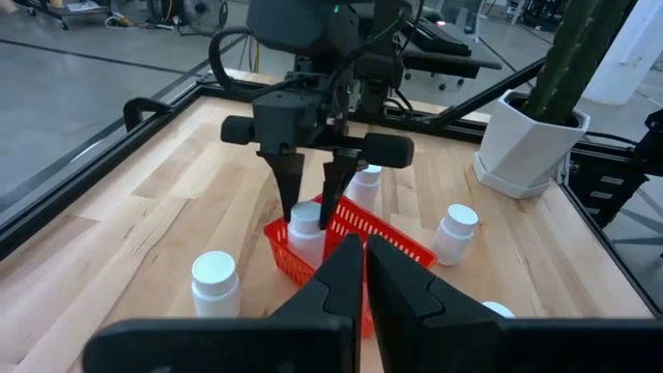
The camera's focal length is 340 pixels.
Which ways, and how much each, should the gripper shift so its fingertips land on the bottle at (x=214, y=284)?
Left: 10.9 centimeters, down: 11.2 centimeters, forward: 13.5 centimeters.
Does the basket at (x=353, y=221) lie closer than 21 centimeters to the tips of the claw? Yes or no?
No.
